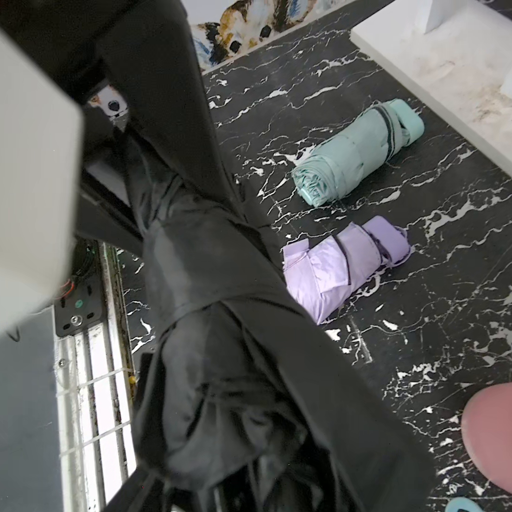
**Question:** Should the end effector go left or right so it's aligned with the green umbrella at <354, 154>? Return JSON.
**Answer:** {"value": "right"}

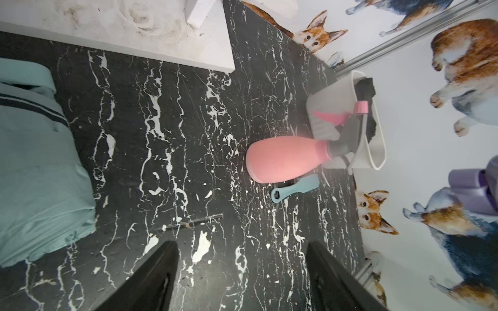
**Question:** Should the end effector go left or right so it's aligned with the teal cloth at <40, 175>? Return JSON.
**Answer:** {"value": "left"}

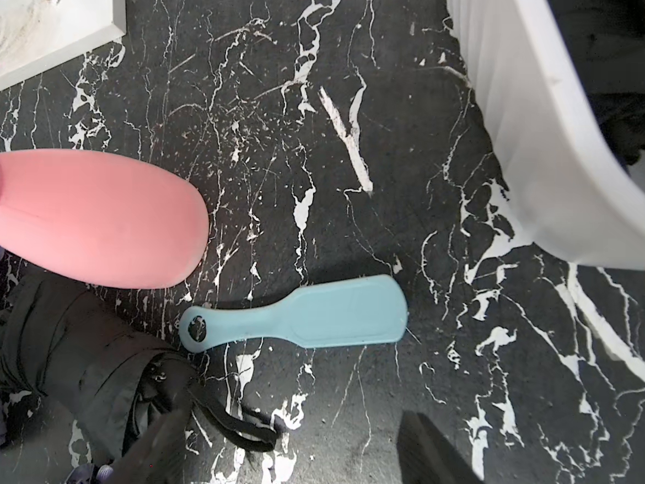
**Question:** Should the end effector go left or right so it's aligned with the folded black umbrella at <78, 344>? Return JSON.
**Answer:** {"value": "left"}

